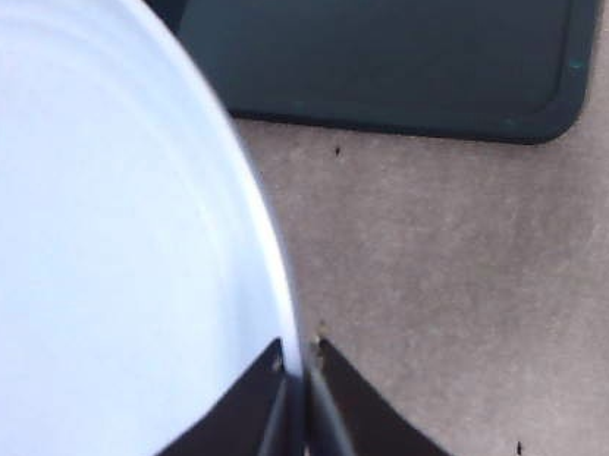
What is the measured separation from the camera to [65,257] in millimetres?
167

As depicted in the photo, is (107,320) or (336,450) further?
(107,320)

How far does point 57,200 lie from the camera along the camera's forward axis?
0.538ft

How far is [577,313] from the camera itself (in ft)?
0.95

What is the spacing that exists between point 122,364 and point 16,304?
35 mm

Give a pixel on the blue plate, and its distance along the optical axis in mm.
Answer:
(25, 216), 169 mm

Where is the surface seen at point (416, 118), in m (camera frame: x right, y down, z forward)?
(0.055, -0.054, 0.327)

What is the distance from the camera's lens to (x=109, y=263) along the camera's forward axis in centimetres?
16.2

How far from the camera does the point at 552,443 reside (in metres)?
0.28

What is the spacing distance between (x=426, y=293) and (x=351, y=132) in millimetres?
92

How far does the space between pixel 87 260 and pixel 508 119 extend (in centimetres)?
22.0

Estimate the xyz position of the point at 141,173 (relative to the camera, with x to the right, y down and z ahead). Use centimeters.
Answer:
(-3.8, -1.3, 15.3)

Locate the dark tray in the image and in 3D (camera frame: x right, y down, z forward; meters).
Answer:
[391,2], at (0.046, -0.120, 0.352)

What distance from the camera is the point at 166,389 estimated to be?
0.16 metres

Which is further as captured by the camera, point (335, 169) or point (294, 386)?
point (335, 169)

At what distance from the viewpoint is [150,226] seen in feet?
0.51

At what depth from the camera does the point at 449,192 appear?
1.042 ft

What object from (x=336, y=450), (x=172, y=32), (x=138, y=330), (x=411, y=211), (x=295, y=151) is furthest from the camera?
(x=172, y=32)

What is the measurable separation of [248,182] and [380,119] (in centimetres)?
22.4
